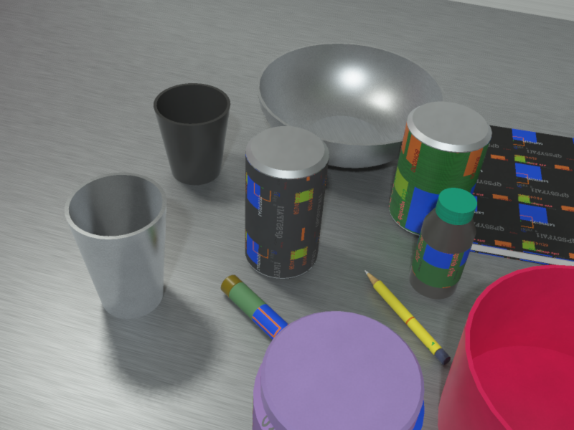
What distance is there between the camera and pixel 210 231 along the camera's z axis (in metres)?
0.61

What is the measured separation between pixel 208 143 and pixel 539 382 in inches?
13.94

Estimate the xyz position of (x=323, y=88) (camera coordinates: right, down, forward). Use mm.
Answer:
(43, -149, 759)

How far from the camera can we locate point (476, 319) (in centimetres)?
45.6

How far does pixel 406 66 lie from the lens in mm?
733

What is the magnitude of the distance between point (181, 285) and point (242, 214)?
10.4 centimetres

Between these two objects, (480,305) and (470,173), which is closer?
(480,305)

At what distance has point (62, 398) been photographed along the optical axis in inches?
18.56

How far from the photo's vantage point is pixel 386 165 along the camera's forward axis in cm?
69.2

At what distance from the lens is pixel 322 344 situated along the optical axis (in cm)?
33.3

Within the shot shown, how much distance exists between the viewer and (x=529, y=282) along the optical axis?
1.533ft

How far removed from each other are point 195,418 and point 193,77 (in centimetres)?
46.6

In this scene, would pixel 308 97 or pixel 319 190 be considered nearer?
pixel 319 190

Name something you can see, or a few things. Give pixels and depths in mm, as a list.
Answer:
- can (284,200): 499 mm
- cup (193,141): 605 mm
- bowl (346,98): 761 mm

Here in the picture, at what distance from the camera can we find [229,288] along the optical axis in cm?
53.6

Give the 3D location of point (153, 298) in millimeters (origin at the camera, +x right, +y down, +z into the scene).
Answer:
(-108, 68, 523)

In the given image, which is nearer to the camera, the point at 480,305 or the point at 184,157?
the point at 480,305

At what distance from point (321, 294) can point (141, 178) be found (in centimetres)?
18.1
